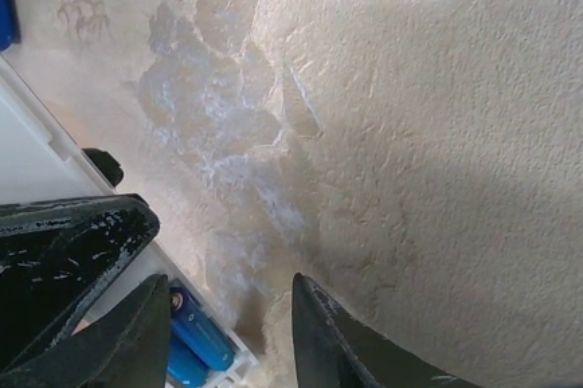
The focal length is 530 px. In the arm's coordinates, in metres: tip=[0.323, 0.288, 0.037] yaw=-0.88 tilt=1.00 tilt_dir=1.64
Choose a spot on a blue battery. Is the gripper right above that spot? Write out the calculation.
Blue battery: pixel (192, 325)
Going straight down, the gripper lands at: (298, 262)
Offset right in the image ≈ -0.012 m
Offset up in the image ≈ -0.016 m
Image right, in the arm's axes = (cos(yaw), sin(yaw)) = (cos(-0.88), sin(-0.88)) = (0.637, -0.771)
Image up, in the arm's axes = (-sin(yaw), cos(yaw)) = (0.771, 0.637)
Move = offset right × image right + offset up × image up = -0.012 × (0.637, -0.771) + (-0.016) × (0.771, 0.637) = (-0.020, -0.001) m
Goal = tip + move = (0.323, 0.288) + (-0.020, -0.001) = (0.303, 0.287) m
Length of the move = √((-0.020)² + (-0.001)²) = 0.02002 m
Lined up (within 0.02 m)? 0.02002 ≥ 0.02, so no
